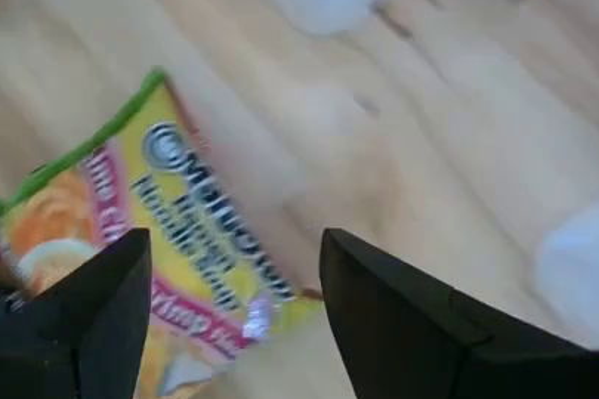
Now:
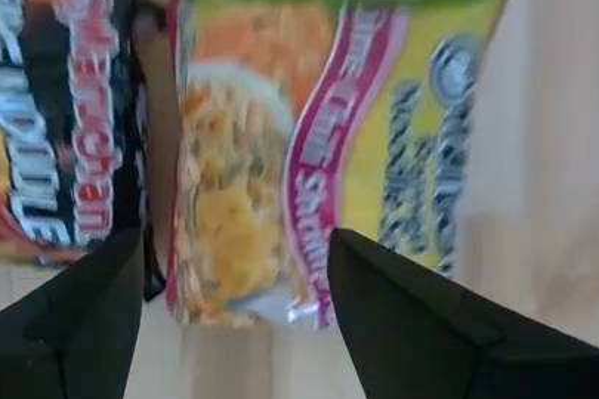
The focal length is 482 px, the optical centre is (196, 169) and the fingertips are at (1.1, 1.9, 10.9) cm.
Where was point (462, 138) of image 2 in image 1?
[206, 178]
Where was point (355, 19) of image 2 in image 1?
[87, 165]
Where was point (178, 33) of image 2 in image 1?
[0, 250]
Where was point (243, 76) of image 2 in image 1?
[51, 246]
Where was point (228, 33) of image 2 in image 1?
[26, 227]
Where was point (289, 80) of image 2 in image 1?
[77, 228]
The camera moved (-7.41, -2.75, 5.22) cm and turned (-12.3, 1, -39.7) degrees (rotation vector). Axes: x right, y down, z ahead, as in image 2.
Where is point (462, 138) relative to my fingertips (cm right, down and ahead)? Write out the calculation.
In image 1: (206, 178)
Lens distortion: small
Without the rotation = (206, 178) rotated by (12.3, -1, 39.7) degrees = (225, 83)
Parallax in x = 225 - 462 = -237 px
Pixels from centre = 225 - 196 = 29 px
Depth = (focal length × move right - pixels from centre × move ahead) / parallax = (482 × (-7.41) - 29 × 5.22) / (-237) = (-3571.62 - 151.38) / (-237) = -3723 / (-237) = 15.7 cm
Right of the camera = (x - centre x) × depth / focal length = (462 - 196) × 15.7 / 482 = 8.7 cm
Down from the camera = (y - centre y) × depth / focal length = (138 - 169) × 15.7 / 482 = -1.0 cm
From the fingertips = (right, down, depth) - fingertips = (8.7, -1.0, 15.7) - (1.1, 1.9, 10.9) = (7.6, -2.9, 4.8) cm
Between the fingers? no
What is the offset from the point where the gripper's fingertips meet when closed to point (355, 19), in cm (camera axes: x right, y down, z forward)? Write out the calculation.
In image 1: (87, 165)
Lens distortion: small
Without the rotation = (87, 165) rotated by (12.3, -1, 39.7) degrees = (139, -8)
Parallax in x = 139 - 355 = -216 px
Pixels from centre = 139 - 196 = -57 px
Depth = (focal length × move right - pixels from centre × move ahead) / parallax = (482 × (-7.41) - (-57) × 5.22) / (-216) = (-3571.62 - (-297.54)) / (-216) = -3274.08 / (-216) = 15.2 cm
Right of the camera = (x - centre x) × depth / focal length = (355 - 196) × 15.2 / 482 = 5.0 cm
Down from the camera = (y - centre y) × depth / focal length = (19 - 169) × 15.2 / 482 = -4.7 cm
From the fingertips = (right, down, depth) - fingertips = (5.0, -4.7, 15.2) - (1.1, 1.9, 10.9) = (3.9, -6.6, 4.3) cm
Between the fingers? no
